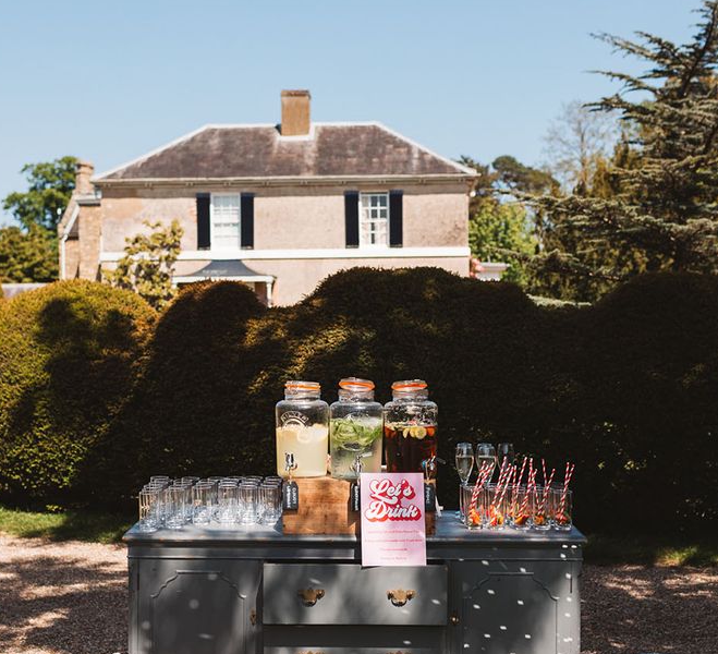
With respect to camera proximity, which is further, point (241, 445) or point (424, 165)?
point (424, 165)

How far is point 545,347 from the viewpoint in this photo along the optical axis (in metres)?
9.00

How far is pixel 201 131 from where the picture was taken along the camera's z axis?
3035 cm

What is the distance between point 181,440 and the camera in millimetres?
9575

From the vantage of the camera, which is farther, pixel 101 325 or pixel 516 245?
pixel 516 245

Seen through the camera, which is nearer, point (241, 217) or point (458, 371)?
point (458, 371)

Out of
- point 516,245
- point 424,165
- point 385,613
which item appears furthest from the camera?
point 516,245

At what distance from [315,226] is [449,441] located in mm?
20572

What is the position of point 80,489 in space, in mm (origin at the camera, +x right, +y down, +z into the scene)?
(-3023, 1764, 10146)

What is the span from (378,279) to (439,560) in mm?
5203

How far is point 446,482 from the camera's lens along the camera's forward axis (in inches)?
359

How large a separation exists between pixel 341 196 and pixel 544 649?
25.2m

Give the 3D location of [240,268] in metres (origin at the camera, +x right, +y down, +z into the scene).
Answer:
(-3.63, -1.79, 28.46)

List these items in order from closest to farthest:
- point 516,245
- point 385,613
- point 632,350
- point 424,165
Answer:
1. point 385,613
2. point 632,350
3. point 424,165
4. point 516,245

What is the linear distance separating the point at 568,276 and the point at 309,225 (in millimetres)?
9740

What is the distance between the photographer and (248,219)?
29.0 m

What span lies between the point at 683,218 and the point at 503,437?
13.9 meters

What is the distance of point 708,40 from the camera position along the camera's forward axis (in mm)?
20735

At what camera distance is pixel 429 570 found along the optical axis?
14.0ft

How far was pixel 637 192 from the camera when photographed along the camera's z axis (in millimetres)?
21394

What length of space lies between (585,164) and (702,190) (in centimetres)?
838

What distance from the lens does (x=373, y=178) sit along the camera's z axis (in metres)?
28.5

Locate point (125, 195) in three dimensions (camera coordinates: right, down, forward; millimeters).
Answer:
(-7355, -4143, 29326)
